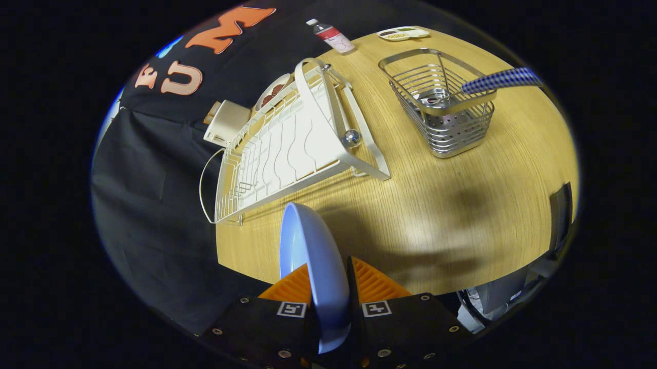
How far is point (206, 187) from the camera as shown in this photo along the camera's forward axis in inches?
32.21

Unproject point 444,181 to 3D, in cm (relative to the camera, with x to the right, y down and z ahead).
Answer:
(11.5, -1.1, 14.8)

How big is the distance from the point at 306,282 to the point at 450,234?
0.462 ft

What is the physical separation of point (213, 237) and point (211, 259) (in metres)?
0.171

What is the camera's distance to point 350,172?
0.728ft

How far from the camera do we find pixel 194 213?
73.1 cm

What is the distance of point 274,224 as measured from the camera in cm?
29.8

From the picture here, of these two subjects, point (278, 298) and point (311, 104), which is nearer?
point (278, 298)

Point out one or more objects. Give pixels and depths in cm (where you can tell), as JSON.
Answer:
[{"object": "pale blue plate", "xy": [315, 257], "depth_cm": 9.7}, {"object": "small bottle", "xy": [333, 37]}, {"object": "cream box", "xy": [225, 122], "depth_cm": 47.4}, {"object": "wooden table", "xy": [436, 215], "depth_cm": 14.7}, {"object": "blue-and-white checked handle", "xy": [500, 79]}, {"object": "patterned dish", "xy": [272, 92], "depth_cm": 47.0}]

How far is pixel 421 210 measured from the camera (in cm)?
15.8

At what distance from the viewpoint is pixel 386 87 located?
22.1 centimetres

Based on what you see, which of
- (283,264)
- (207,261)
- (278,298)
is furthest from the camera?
(207,261)

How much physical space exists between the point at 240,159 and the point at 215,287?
974 mm

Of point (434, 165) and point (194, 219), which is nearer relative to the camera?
point (434, 165)

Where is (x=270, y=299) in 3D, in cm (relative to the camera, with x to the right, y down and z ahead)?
(-3.7, 7.4, 7.5)

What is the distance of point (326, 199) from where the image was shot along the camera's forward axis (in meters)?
0.237

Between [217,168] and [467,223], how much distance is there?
115.2 cm

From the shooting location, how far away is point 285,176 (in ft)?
1.005
